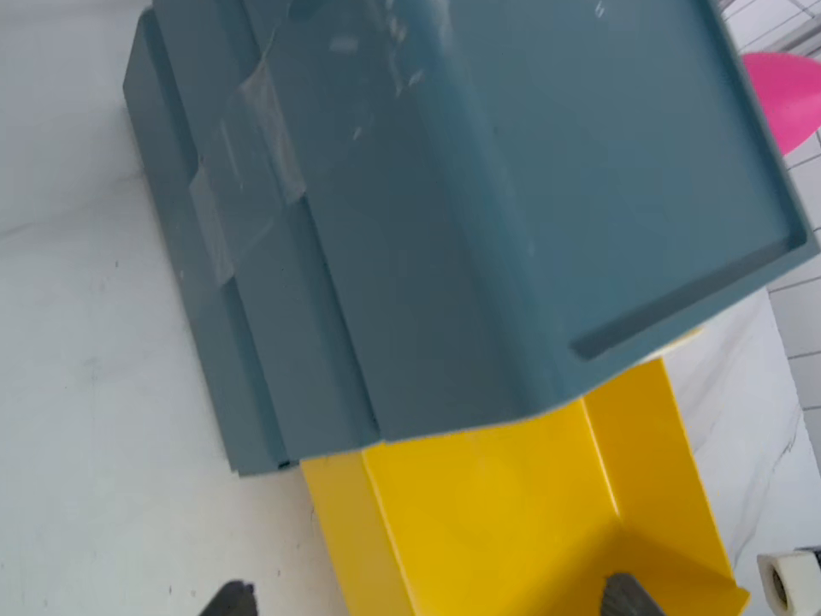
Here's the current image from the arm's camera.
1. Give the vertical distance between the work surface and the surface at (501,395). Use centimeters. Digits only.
21.0
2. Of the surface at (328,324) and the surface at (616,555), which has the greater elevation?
surface at (328,324)
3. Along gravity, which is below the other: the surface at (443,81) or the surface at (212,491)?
surface at (212,491)
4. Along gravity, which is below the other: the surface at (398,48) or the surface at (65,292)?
surface at (65,292)
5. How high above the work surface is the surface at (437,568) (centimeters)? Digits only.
7.5
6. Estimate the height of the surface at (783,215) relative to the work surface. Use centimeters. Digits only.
21.8
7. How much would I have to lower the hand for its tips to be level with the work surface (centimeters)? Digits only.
21.8
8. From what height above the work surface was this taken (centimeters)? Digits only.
30.6
